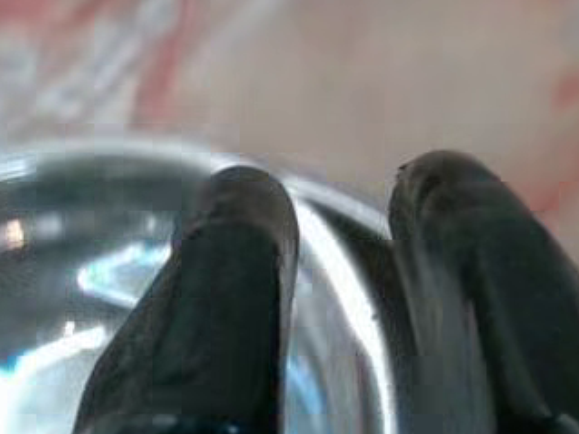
- Quick one: point (262, 186) nearer the lens than point (543, 111)?
= yes
- Can you see whether point (405, 218) or point (534, 157) is farther from the camera?
= point (534, 157)
- How far away from the viewer does point (403, 266) sit? Report lengths in centimeters. Number only.
= 9.3
- How far from point (262, 186) is point (534, 157)? Report lengths in centimeters. Number only.
= 12.1
- What depth does the camera see point (349, 111) at? Report lengths in centimeters. Number only.
= 22.1
- What is the Euclidean distance between point (405, 218) and point (403, 266)? Report lengths in centimeters. Number only.
= 0.6
- Tell me the distance between point (543, 111) and point (561, 267). Report lengths in centimeters. Number only.
= 14.0
- So how far away from us is point (561, 267) in this picture? Report lengths in centimeters. Number only.
= 7.1
